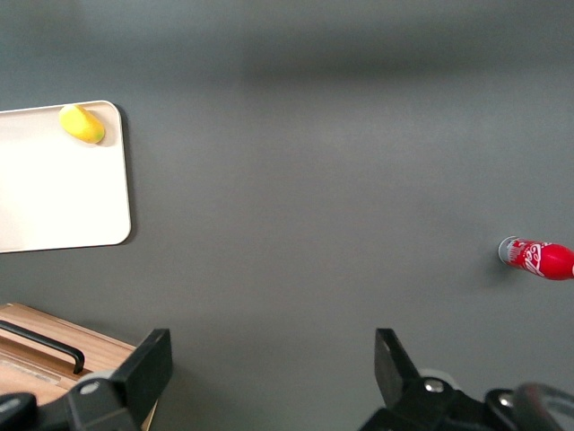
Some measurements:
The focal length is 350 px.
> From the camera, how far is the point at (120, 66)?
63.5 centimeters
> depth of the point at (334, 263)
61.7 centimeters
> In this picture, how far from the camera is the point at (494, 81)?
58.7 centimeters
